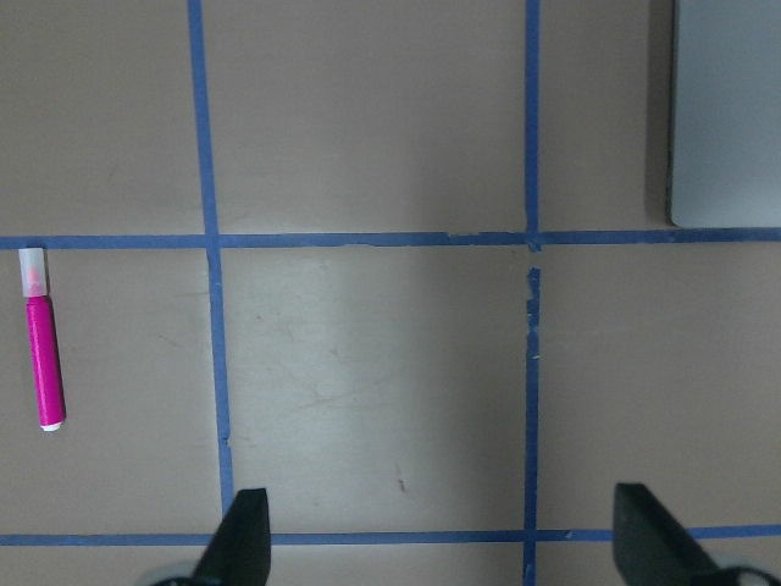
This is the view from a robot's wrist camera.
Input: I need to know whether the pen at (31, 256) is less than 10 inches from the hand's fingertips.
1. Yes 2. No
Output: 2.
